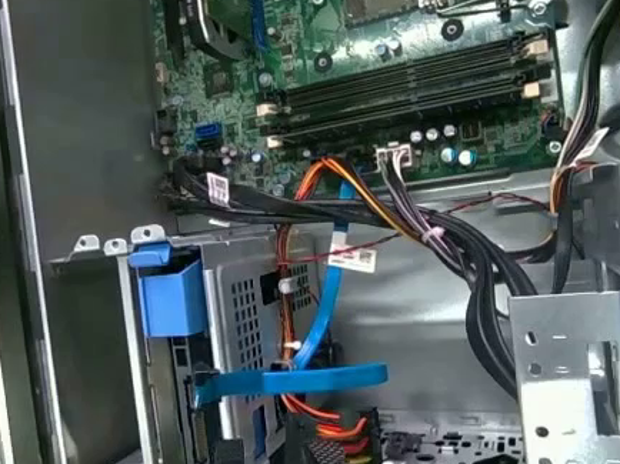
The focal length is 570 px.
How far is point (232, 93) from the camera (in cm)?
37.3
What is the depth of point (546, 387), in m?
0.174
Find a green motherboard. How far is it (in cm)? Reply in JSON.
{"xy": [350, 59], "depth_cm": 33.8}
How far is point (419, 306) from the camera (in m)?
0.347
